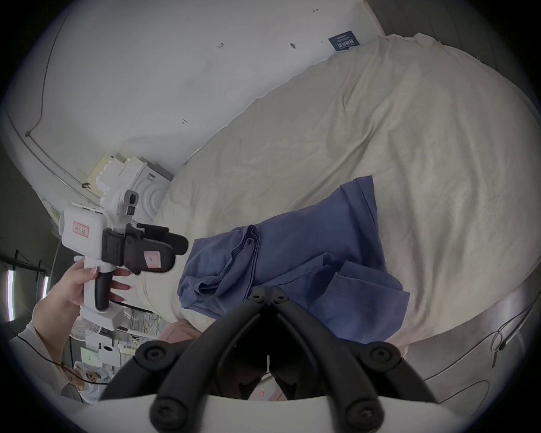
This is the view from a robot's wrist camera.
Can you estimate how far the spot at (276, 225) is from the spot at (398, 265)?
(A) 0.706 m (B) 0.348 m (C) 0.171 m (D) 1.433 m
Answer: C
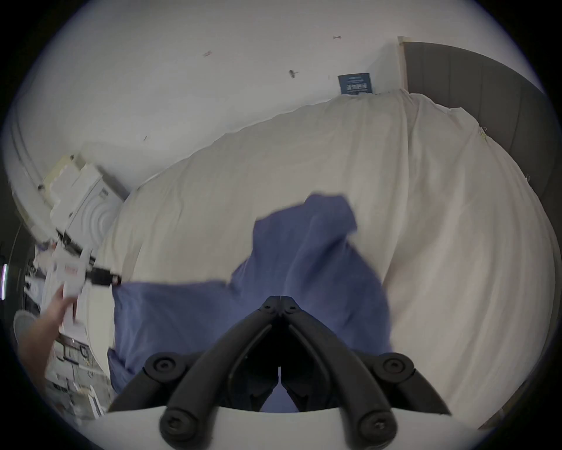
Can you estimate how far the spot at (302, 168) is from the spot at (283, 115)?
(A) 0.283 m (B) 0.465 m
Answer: B
